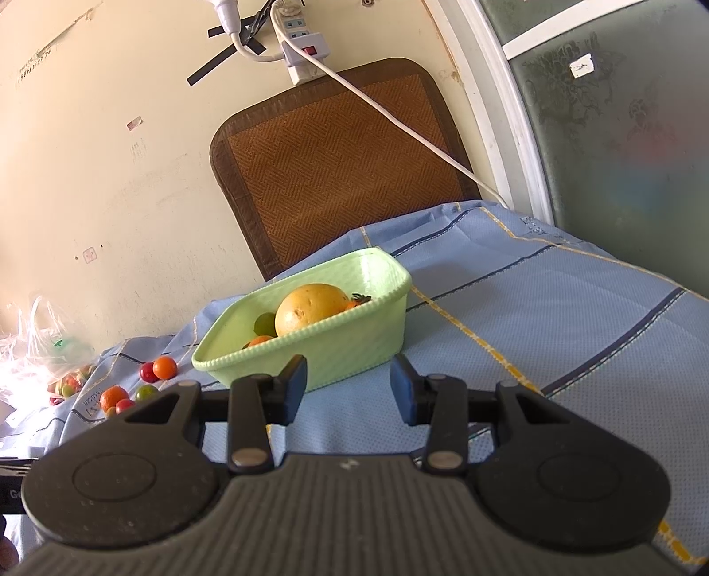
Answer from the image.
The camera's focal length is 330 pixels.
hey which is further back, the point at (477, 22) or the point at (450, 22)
The point at (450, 22).
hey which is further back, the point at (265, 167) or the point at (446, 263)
The point at (265, 167).
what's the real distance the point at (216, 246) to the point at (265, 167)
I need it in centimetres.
15cm.
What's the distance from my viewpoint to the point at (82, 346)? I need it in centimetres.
45cm.
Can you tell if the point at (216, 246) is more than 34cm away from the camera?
Yes.
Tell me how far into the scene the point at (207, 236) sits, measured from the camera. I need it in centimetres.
50cm.
